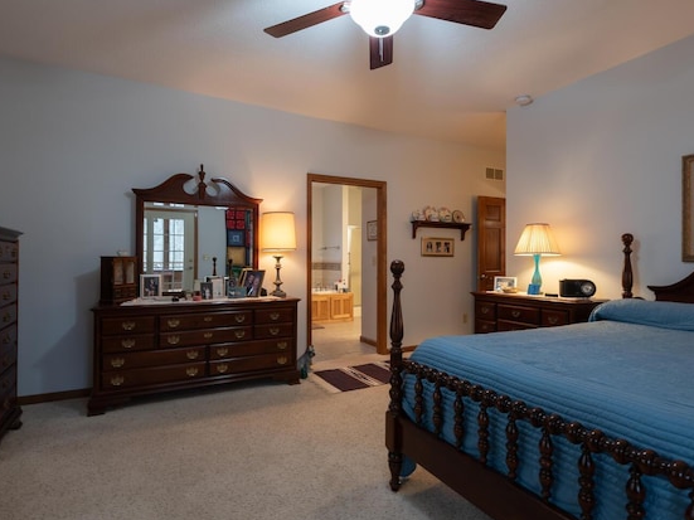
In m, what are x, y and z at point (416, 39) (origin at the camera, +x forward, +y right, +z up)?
(2.77, 0.46, 1.47)

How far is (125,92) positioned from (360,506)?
3.50m

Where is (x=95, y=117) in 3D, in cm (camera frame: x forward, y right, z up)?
(334, -203, 115)

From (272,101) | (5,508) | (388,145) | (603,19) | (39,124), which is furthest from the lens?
(388,145)

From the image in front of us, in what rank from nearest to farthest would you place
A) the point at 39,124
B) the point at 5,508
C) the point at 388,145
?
the point at 5,508
the point at 39,124
the point at 388,145

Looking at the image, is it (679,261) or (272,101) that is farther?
(272,101)

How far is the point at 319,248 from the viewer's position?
27.4ft

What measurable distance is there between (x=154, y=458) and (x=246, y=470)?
55 centimetres

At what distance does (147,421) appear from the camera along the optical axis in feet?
9.30

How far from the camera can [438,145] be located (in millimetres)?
5087

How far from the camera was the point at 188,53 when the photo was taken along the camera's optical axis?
2.97m

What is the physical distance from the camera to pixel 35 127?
3.16m

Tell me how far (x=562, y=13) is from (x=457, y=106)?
4.96ft

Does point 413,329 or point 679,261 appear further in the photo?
point 413,329

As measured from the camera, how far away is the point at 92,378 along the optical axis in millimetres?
3224

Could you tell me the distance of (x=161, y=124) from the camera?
141 inches

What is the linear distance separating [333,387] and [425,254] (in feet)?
6.88

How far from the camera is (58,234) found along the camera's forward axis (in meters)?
3.23

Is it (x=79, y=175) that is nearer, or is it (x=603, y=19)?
(x=603, y=19)

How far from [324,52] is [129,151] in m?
1.83

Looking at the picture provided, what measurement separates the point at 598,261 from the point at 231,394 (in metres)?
3.15

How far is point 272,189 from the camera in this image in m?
4.06

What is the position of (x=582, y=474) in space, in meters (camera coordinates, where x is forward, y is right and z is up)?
(1.16, 0.66, -0.60)
